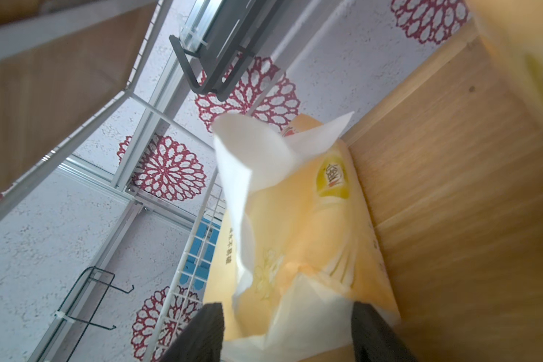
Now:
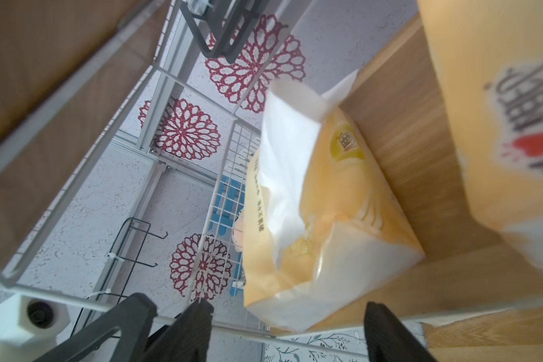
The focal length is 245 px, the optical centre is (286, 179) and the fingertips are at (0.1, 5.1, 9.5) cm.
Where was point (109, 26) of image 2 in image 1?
[26, 5]
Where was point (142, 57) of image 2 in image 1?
[110, 80]
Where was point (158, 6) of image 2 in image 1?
[127, 10]
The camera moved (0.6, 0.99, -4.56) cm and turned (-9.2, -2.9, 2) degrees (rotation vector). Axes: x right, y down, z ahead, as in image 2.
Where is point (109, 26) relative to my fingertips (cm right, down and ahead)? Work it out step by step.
Same point in image 1: (26, 5)
Lens distortion: small
Without the rotation = (26, 5) rotated by (9.2, 2.9, -2) degrees = (12, -39)
Shift in x = 12 - 109 = -97 px
Pixels from centre = 12 - 286 = -274 px
Depth = (focal length · move right - pixels from centre · move ahead) / shift = (245 · 0.6 - (-274) · (-4.56)) / (-97) = (147 - 1249.44) / (-97) = -1102.44 / (-97) = 11.4 cm
Right of the camera ≈ -8.2 cm
Down from the camera ≈ -6.7 cm
From the fingertips = (right, down, depth) - fingertips = (-8.2, -6.7, 11.4) - (0.1, 5.1, 9.5) = (-8.3, -11.8, 1.9) cm
Between the fingers? no
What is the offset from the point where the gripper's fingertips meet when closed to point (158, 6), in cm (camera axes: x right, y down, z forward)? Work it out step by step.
Same point in image 1: (127, 10)
Lens distortion: small
Without the rotation = (127, 10) rotated by (9.2, 2.9, -2) degrees = (117, -42)
Shift in y = -42 - 6 = -48 px
Pixels from centre = -42 - 179 = -221 px
Depth = (focal length · move down - pixels from centre · move ahead) / shift = (245 · 0.99 - (-221) · (-4.56)) / (-48) = (242.55 - 1007.76) / (-48) = -765.21 / (-48) = 15.9 cm
Right of the camera ≈ -8.2 cm
Down from the camera ≈ -10.4 cm
From the fingertips = (right, down, depth) - fingertips = (-8.2, -10.4, 15.9) - (0.1, 5.1, 9.5) = (-8.3, -15.5, 6.4) cm
Between the fingers? no
